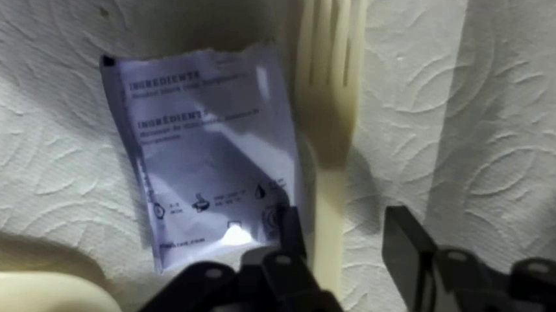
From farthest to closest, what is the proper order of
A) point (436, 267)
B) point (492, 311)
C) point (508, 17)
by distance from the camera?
point (508, 17), point (436, 267), point (492, 311)

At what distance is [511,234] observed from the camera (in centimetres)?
17.8

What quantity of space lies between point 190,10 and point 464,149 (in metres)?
0.110

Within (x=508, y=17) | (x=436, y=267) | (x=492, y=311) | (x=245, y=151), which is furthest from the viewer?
(x=508, y=17)

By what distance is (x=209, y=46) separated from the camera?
16.8 cm

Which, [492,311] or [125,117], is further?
[125,117]

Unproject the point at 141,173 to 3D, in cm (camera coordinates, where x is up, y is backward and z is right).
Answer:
(-0.5, -14.8, -4.3)

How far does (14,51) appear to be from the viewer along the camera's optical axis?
0.162 meters

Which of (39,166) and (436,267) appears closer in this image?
(436,267)

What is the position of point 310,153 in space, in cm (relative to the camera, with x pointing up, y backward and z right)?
(0.1, -16.1, 1.1)

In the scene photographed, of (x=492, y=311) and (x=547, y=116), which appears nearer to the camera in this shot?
(x=492, y=311)

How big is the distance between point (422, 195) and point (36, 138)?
13.9 cm

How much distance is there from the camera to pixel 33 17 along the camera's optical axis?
0.162m

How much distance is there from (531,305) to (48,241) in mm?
150

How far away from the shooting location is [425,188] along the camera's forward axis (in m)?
0.176

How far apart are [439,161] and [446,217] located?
0.068 feet

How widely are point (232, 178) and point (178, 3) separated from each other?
6.5cm

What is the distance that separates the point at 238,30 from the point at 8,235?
10.8 centimetres

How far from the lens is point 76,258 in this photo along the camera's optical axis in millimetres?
164

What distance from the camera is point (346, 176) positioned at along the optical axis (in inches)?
6.77

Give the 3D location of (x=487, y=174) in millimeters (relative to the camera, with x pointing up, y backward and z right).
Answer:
(-7, -177, 77)

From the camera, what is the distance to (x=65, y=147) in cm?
16.3

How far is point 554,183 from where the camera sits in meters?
0.180
